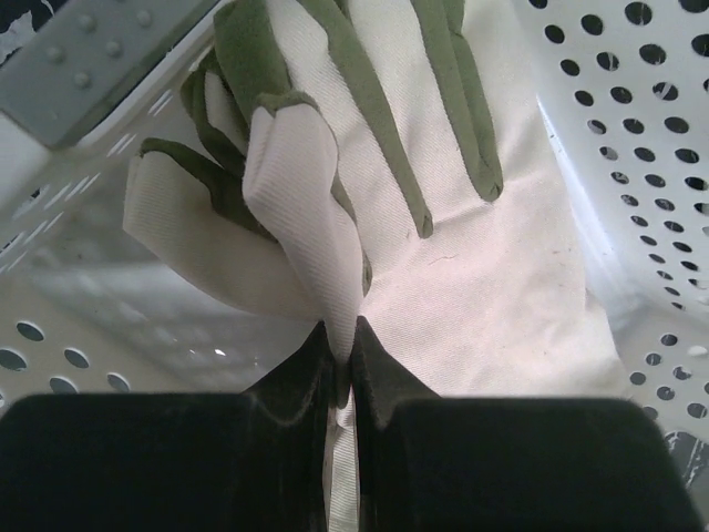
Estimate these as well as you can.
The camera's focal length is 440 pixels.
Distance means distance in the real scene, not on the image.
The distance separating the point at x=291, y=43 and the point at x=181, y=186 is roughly two inches.
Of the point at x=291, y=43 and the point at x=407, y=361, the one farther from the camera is the point at x=407, y=361.
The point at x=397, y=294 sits six inches from the camera.
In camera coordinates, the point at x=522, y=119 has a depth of six inches.
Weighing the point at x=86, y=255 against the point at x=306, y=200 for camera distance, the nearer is the point at x=306, y=200.
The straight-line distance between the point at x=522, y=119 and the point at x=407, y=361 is four inches.
